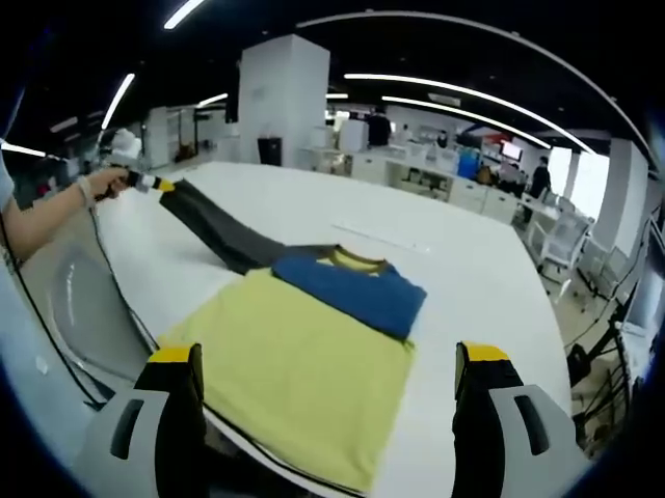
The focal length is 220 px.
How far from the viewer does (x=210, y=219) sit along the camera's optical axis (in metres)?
0.451

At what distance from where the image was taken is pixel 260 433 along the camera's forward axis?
0.611 feet

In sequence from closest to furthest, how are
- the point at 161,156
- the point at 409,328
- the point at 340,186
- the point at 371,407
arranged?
the point at 371,407 < the point at 409,328 < the point at 340,186 < the point at 161,156

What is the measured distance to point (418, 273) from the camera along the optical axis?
1.608 feet

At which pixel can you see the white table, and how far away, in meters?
(457, 271), 0.501 meters

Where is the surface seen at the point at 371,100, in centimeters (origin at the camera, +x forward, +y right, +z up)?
(548.8, 132.0, 458.3)

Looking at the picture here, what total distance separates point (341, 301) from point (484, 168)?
2374 millimetres

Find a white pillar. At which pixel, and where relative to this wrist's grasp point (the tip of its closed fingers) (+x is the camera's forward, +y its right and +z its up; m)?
[278,105], offset (2.373, -0.683, 2.052)

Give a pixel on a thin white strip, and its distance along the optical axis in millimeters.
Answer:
(379, 238), 625 millimeters

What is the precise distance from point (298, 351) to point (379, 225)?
0.507 m

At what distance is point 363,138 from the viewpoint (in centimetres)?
241.7

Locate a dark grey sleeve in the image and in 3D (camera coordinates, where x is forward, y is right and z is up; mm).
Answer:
(218, 234), at (451, -244, 35)

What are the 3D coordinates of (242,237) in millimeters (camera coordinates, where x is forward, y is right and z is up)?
(492, -201, 32)

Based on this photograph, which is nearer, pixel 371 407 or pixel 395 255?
pixel 371 407

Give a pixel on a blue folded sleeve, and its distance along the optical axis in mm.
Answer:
(354, 289), 422 mm

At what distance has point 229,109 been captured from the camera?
9.396 ft

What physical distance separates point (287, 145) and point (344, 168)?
2.988ft

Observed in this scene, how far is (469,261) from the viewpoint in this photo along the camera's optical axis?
0.542 meters

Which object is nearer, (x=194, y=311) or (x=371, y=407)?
(x=371, y=407)

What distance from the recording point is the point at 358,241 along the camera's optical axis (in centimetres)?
60.5

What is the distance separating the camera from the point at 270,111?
2.594 meters

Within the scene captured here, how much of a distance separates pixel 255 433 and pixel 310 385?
0.102m
